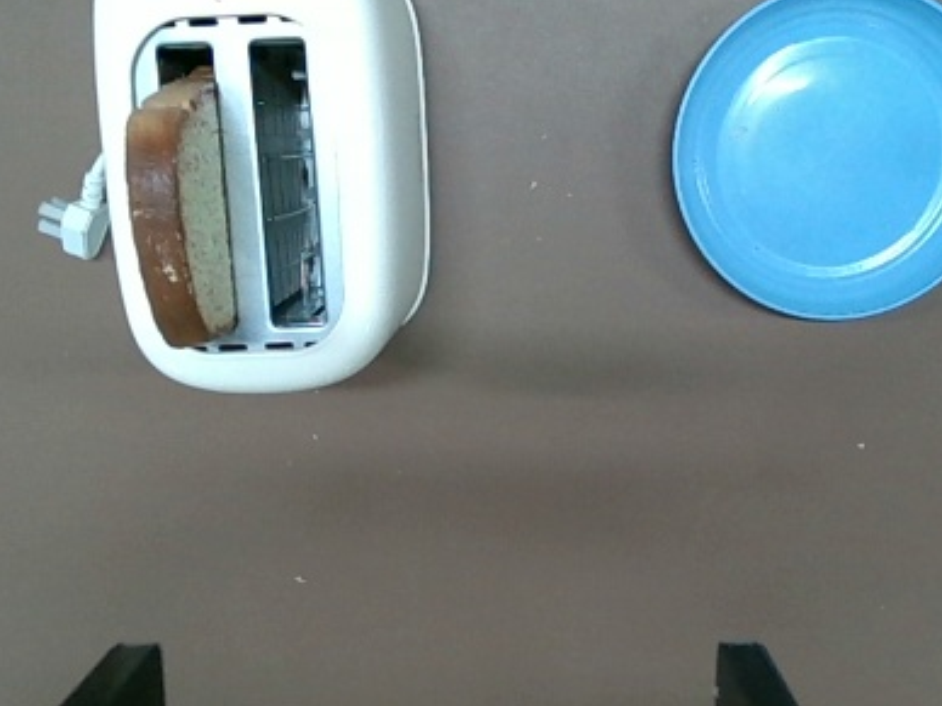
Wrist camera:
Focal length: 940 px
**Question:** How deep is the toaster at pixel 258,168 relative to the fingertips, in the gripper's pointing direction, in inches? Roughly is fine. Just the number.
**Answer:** 11

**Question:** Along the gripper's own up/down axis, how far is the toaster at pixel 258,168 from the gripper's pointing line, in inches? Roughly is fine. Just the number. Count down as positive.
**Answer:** -4

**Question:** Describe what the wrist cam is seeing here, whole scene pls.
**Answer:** A toaster sits at the upper left of a brown surface, with a slice of bread sticking out of its left slot and its right slot empty. A round, empty plate is at the upper right, partly cut off by the frame. Two dark gripper fingers show at the bottom edge, and a few crumbs are scattered on the surface.

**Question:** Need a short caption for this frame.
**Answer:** Bread in a toaster beside a plate

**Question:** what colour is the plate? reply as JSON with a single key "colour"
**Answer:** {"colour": "blue"}

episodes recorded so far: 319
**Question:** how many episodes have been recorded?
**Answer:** 319 episodes

